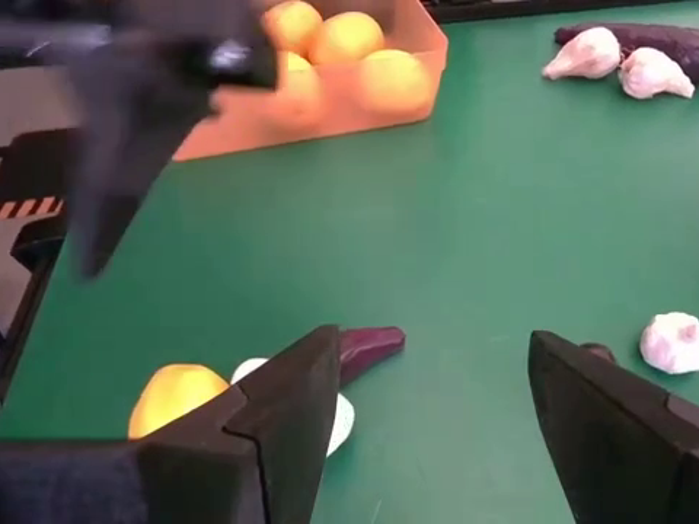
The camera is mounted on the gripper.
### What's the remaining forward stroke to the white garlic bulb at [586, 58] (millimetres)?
Roughly 374mm ahead of the tips.

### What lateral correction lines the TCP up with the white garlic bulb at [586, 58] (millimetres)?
Approximately 165mm right.

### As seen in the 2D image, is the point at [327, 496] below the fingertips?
Yes.

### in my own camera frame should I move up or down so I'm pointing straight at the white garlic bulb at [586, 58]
Camera frame says up.

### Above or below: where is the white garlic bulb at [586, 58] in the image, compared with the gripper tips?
In the image, the white garlic bulb at [586, 58] is above the gripper tips.

